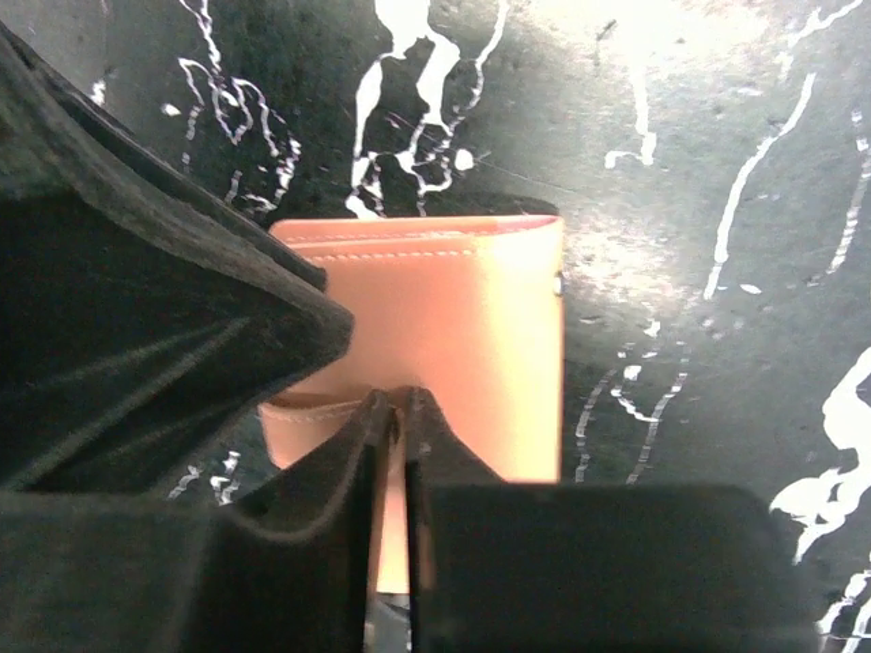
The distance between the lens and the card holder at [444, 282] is 141 mm.
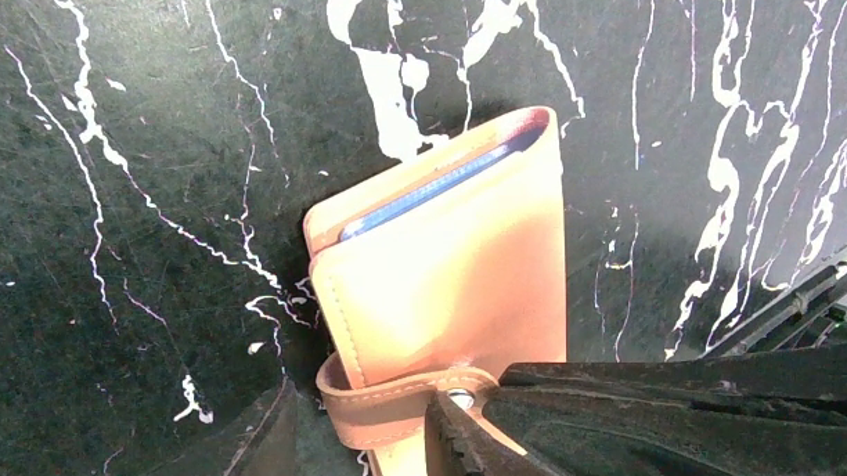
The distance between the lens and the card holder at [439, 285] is 145 mm.
